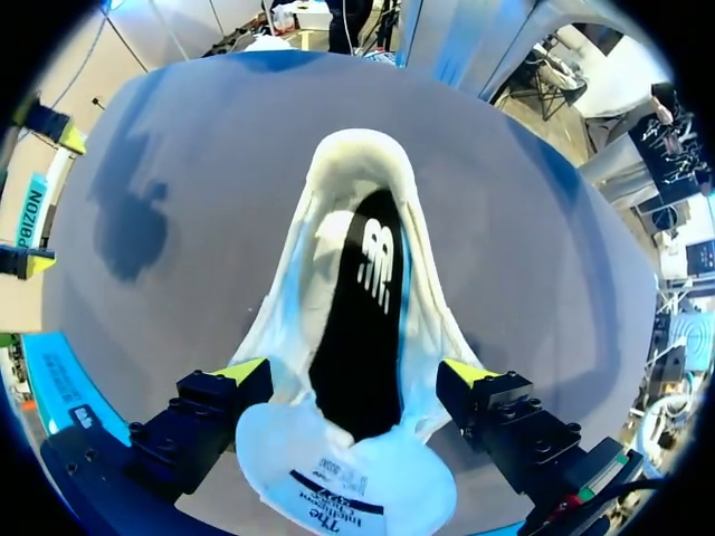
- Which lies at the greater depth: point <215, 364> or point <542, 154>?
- Point <542, 154>
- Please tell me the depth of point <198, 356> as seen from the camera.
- 190mm
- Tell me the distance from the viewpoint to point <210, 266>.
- 200mm
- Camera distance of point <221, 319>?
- 195mm
